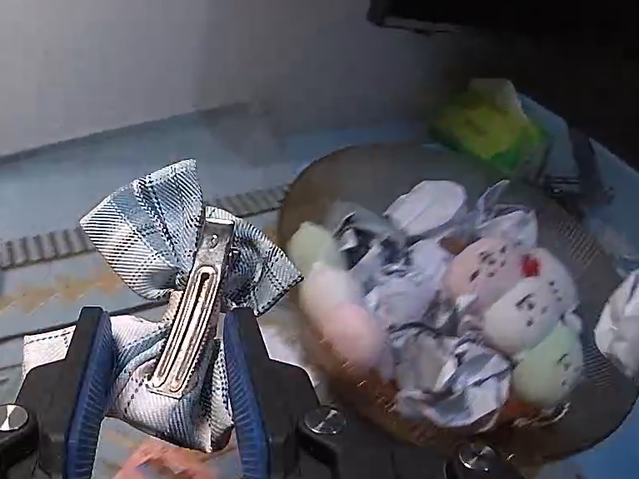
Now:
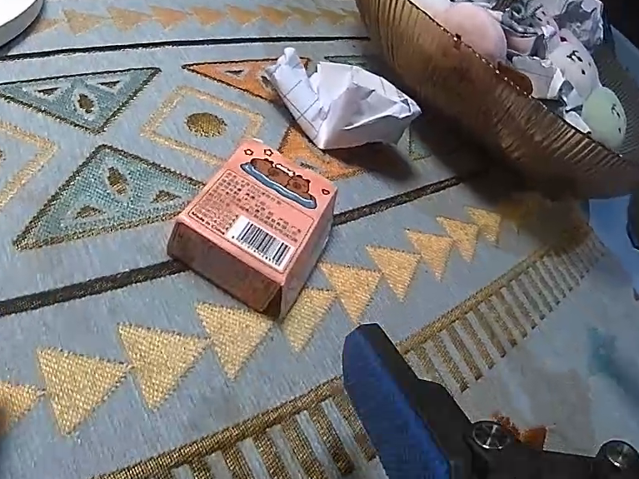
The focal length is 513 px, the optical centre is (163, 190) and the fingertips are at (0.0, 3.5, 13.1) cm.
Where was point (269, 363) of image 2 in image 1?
out of view
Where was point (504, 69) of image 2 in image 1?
[372, 377]
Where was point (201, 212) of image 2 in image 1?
out of view
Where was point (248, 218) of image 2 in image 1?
out of view
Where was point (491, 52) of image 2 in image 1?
[363, 358]
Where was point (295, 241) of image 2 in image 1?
out of view
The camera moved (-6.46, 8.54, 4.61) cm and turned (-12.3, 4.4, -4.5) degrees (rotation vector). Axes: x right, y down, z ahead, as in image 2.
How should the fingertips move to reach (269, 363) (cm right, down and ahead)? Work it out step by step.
In image 1: out of view, so can't triangulate
Depth by eye ≈ 15.3 cm
Right of the camera ≈ 3.4 cm
Down from the camera ≈ 5.4 cm
Offset = (right, down, depth) - fingertips = (3.4, 5.4, 15.3) - (0.0, 3.5, 13.1) = (3.4, 1.9, 2.2) cm
Between the fingers? no
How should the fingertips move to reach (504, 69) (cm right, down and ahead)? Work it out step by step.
In image 1: (372, 377)
Lens distortion: too large to triangulate
Depth by eye ≈ 18.6 cm
Right of the camera ≈ 15.1 cm
Down from the camera ≈ -5.4 cm
Offset = (right, down, depth) - fingertips = (15.1, -5.4, 18.6) - (0.0, 3.5, 13.1) = (15.1, -8.9, 5.5) cm
Between the fingers? no
